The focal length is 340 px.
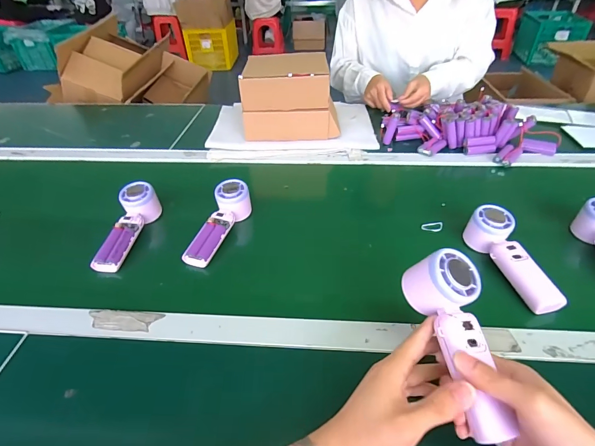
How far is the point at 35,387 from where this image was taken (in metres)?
0.401

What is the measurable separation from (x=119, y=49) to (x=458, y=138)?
1.258 m

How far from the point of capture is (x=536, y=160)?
0.717 metres

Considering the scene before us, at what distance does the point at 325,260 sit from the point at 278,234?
0.521 feet

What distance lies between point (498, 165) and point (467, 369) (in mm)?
560

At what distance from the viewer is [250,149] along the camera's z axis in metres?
0.787

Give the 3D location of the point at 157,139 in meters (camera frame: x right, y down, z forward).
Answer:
(-0.342, -0.204, 0.839)

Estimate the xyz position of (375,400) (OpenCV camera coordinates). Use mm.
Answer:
(67, 152, 294)

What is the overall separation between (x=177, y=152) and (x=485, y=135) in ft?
2.248

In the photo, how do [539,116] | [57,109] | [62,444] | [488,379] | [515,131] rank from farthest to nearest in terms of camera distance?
[57,109] > [539,116] > [515,131] > [62,444] > [488,379]

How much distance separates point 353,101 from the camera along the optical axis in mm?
1061

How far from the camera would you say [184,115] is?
94.4cm

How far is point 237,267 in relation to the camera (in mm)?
983

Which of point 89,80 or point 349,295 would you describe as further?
point 89,80

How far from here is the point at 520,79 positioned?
1.367m

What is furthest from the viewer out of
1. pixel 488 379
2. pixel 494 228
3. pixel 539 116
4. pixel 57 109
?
pixel 57 109

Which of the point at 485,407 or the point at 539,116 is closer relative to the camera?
the point at 485,407

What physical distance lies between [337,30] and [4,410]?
1.188 meters

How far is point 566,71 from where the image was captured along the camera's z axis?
1.194 metres

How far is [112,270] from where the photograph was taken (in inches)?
20.13

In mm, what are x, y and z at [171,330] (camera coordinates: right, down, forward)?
(-160, 136, 433)

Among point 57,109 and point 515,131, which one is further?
point 57,109

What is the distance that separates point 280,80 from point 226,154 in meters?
0.197
